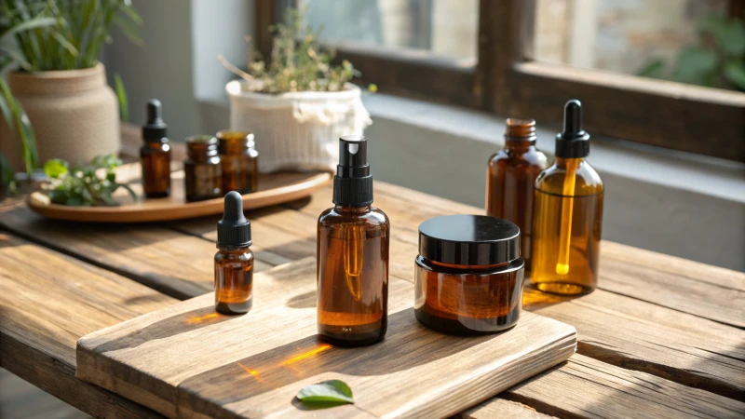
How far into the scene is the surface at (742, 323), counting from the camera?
It's 90.5 centimeters away.
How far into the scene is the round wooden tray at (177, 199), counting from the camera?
It's 112.0 centimeters away.
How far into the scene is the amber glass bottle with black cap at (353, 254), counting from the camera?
It's 82.3 centimeters away.
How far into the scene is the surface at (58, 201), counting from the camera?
It's 110.6 centimeters away.
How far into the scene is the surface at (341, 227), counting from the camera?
It's 81.7 centimeters away.
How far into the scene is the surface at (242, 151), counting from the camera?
It's 110.6 centimeters away.
